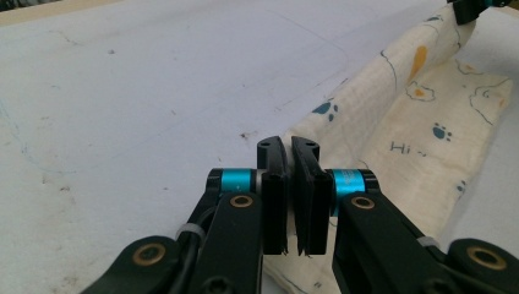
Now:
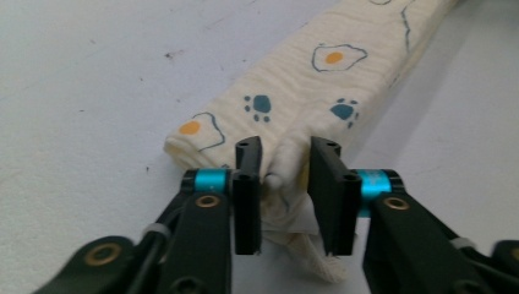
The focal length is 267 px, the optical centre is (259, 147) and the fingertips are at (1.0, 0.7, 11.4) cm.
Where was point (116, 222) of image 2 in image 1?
out of view
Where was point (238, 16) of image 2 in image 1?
[306, 99]
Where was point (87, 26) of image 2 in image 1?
[168, 95]
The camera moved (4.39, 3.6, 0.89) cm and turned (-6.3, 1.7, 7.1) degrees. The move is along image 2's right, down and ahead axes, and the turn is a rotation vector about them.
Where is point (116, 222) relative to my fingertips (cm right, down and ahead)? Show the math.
Match in image 1: out of view, so can't triangulate
Estimated depth ≈ 11.9 cm
Right of the camera = (x - centre x) × depth / focal length = (116 - 259) × 11.9 / 267 = -6.4 cm
Down from the camera = (y - centre y) × depth / focal length = (222 - 147) × 11.9 / 267 = 3.3 cm
From the fingertips = (right, down, depth) - fingertips = (-6.4, 3.3, 11.9) - (1.0, 0.7, 11.4) = (-7.4, 2.6, 0.5) cm
Between the fingers? no
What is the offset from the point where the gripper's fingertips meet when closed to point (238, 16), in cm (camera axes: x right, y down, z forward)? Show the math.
Match in image 1: (306, 99)
Lens distortion: small
With the camera's turn undone = (306, 99) rotated by (6.3, -1.7, -7.1) degrees = (291, 63)
Disparity in x = 291 - 238 = 53 px
Pixels from centre = 291 - 259 = 32 px
Depth = (focal length × move right - pixels from centre × move ahead) / disparity = (267 × 4.39 - 32 × 0.89) / 53 = (1172.13 - 28.48) / 53 = 1143.65 / 53 = 21.6 cm
Right of the camera = (x - centre x) × depth / focal length = (238 - 259) × 21.6 / 267 = -1.7 cm
Down from the camera = (y - centre y) × depth / focal length = (16 - 147) × 21.6 / 267 = -10.6 cm
From the fingertips = (right, down, depth) - fingertips = (-1.7, -10.6, 21.6) - (1.0, 0.7, 11.4) = (-2.7, -11.3, 10.2) cm
Between the fingers? no
